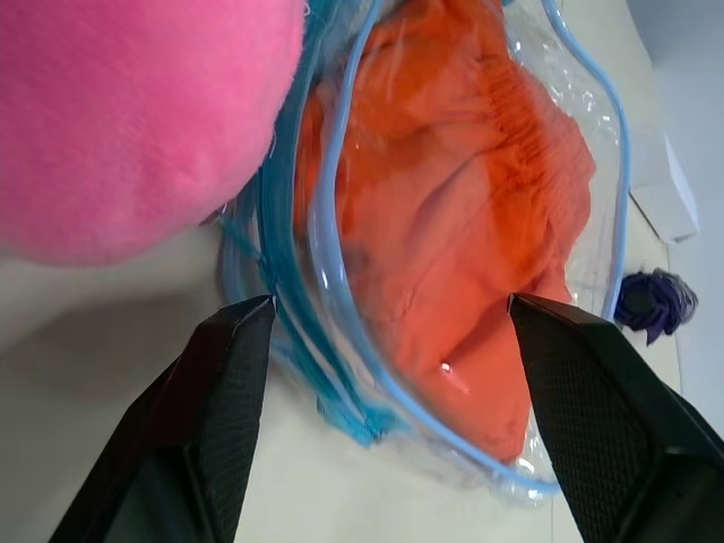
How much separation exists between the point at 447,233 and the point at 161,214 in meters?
0.108

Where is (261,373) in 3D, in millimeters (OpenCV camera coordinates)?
(-20, 21, 94)

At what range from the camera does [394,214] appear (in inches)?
5.72

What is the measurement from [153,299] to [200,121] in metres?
0.066

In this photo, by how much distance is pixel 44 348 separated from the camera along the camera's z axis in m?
0.100

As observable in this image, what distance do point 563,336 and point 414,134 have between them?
10.5 centimetres

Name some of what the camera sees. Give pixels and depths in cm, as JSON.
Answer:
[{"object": "cloth", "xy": [464, 226], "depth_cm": 16.6}]

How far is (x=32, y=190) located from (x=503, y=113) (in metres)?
0.184

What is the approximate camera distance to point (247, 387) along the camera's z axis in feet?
0.261

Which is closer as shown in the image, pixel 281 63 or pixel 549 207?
pixel 281 63

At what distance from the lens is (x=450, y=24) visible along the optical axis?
0.624 feet

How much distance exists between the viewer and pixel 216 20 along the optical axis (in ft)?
0.222

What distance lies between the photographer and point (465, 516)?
0.654 feet

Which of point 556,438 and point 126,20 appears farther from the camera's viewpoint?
point 556,438

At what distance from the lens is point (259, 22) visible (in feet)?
0.242

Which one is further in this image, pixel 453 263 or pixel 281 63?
pixel 453 263

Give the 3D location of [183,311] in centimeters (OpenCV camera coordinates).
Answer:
(-4.8, 1.1, 12.4)

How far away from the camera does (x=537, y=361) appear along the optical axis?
9.1 cm
